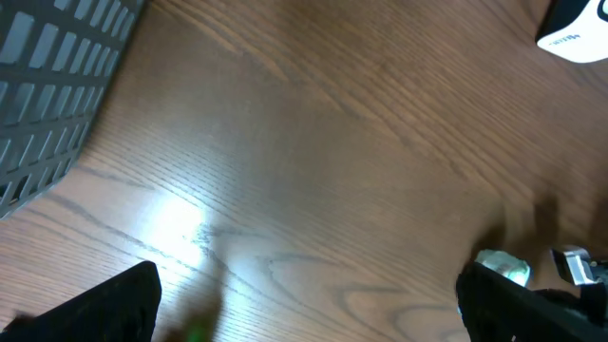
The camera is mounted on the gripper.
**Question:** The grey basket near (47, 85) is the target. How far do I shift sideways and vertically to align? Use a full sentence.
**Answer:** The end effector points straight at the grey basket near (47, 85) after shifting 16.9 cm left and 3.5 cm up.

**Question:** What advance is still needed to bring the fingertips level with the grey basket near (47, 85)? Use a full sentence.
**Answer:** The approach-axis offset between the TCP and the grey basket near (47, 85) is 13.3 cm.

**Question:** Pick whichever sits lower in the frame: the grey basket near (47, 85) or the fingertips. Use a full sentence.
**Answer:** In the frame, the fingertips appear lower than the grey basket near (47, 85).

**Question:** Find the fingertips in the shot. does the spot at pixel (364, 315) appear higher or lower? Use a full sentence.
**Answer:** The spot at pixel (364, 315) is lower in the shot.

